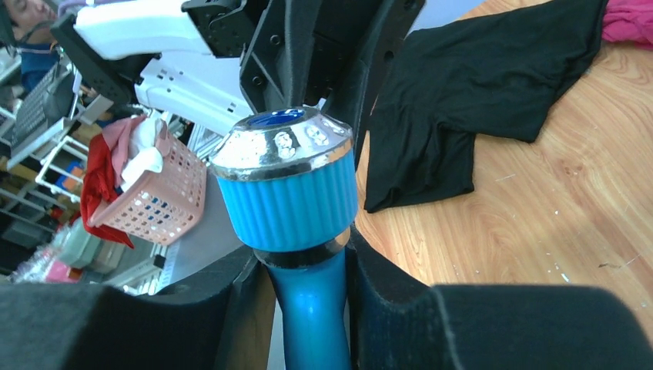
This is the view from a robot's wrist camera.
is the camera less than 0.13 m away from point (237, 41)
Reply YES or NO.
NO

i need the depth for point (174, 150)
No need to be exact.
80 cm

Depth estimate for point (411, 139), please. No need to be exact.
51 cm

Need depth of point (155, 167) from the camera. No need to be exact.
68 cm

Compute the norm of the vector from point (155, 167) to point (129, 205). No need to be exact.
10 cm

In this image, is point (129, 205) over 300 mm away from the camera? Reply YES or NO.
YES

